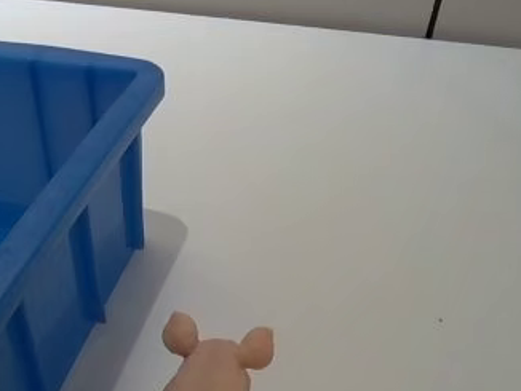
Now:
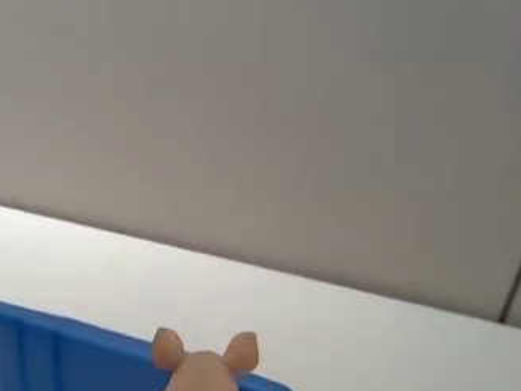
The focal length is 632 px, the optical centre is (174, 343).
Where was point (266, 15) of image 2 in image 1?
out of view
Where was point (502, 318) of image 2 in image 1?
[431, 37]
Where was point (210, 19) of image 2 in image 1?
out of view
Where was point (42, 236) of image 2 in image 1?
out of view
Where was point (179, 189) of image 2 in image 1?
out of view
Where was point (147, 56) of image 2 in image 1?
out of view
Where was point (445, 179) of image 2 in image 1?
out of view
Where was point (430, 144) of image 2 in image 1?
out of view
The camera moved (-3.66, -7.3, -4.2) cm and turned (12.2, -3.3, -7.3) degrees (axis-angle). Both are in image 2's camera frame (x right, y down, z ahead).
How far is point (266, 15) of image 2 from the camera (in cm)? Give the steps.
In image 1: out of view, so can't triangulate
Depth by eye ≈ 45.8 cm
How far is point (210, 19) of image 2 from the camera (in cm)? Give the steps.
In image 1: out of view, so can't triangulate
Depth by eye ≈ 47.3 cm
